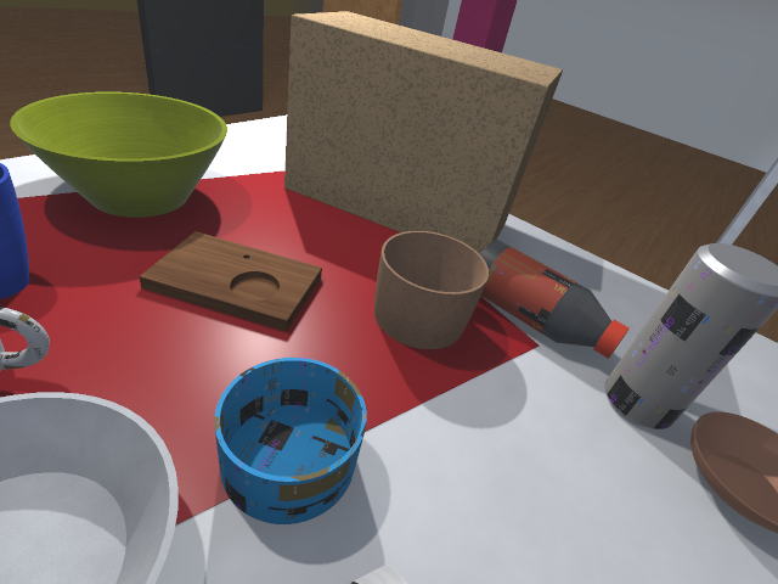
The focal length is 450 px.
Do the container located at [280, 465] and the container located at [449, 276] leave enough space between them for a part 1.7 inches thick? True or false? true
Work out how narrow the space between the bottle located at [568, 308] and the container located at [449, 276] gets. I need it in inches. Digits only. 0.6
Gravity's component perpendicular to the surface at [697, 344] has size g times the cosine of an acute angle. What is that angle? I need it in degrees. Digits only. 90
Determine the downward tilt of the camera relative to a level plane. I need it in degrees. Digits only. 37
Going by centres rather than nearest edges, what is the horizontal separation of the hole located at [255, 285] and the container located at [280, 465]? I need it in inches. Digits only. 5.9
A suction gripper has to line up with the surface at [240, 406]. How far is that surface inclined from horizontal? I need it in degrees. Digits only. 89
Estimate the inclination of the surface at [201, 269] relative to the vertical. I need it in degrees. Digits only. 90
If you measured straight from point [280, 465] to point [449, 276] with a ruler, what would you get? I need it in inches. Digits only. 8.5
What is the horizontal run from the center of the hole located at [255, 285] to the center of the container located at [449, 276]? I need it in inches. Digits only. 5.4
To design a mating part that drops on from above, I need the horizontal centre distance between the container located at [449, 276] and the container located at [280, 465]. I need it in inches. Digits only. 6.6
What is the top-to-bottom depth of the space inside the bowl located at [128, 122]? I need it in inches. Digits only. 2.7
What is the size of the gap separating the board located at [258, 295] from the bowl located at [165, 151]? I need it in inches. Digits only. 1.8
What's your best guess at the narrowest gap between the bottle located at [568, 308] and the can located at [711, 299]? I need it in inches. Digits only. 0.3
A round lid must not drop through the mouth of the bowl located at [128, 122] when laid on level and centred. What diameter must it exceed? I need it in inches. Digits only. 6.4
